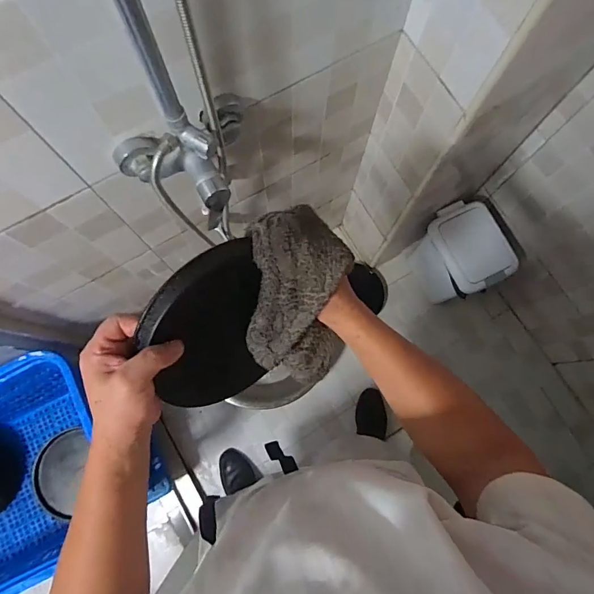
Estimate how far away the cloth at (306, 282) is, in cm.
48.7
